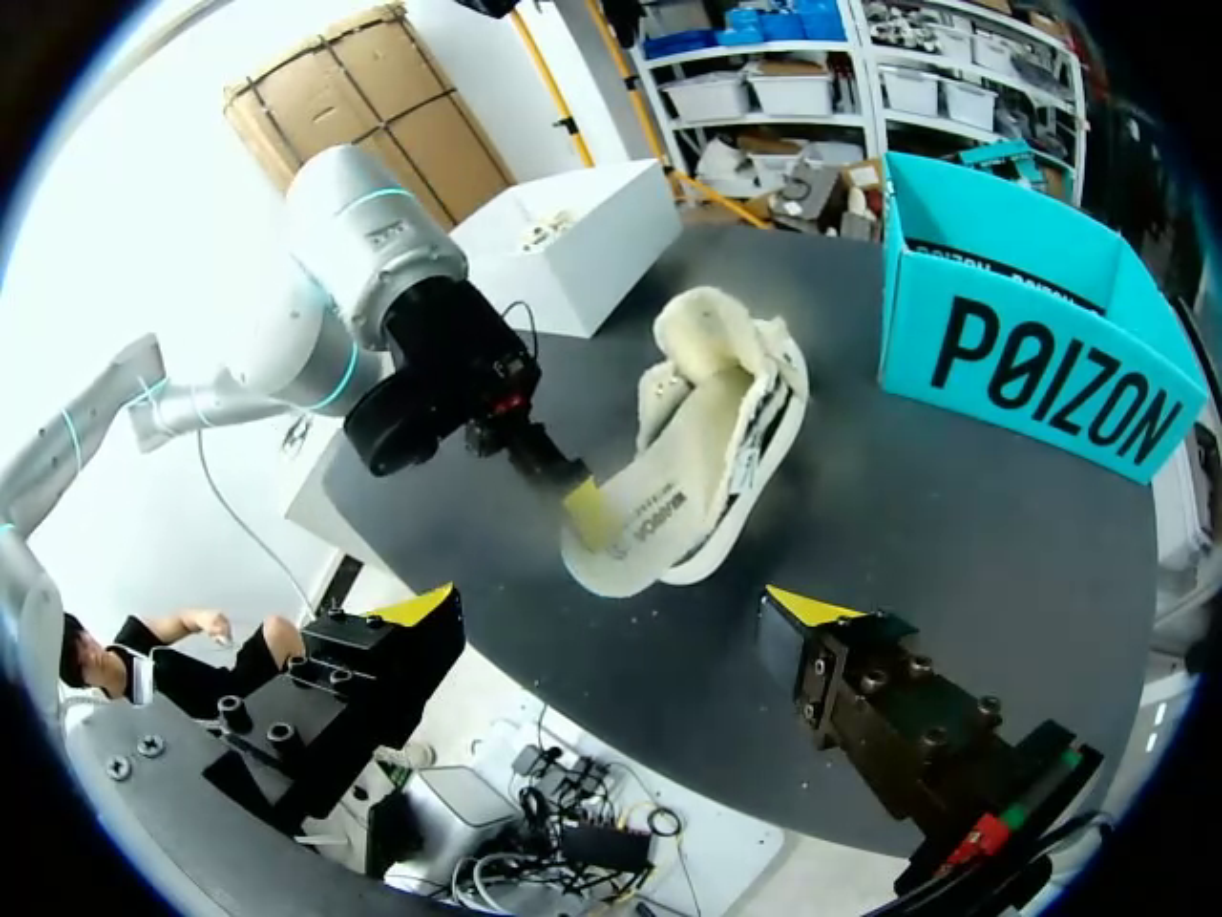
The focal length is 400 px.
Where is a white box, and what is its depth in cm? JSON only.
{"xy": [575, 276], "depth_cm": 46.2}
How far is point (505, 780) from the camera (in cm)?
76.4
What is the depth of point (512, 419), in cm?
22.4
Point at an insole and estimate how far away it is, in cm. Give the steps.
Position in the image: (659, 497)
Edge pixels: (640, 455), (708, 521)
Size in pixels = √((708 - 640)² + (521 - 455)²) = 95 px
Physical size ≈ 6.2 cm
Distance = focal length × physical size / size in pixels = 400 × 6.2 / 95 = 26.1 cm
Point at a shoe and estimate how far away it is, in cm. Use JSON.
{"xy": [690, 459], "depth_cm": 26.4}
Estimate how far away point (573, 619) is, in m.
0.316
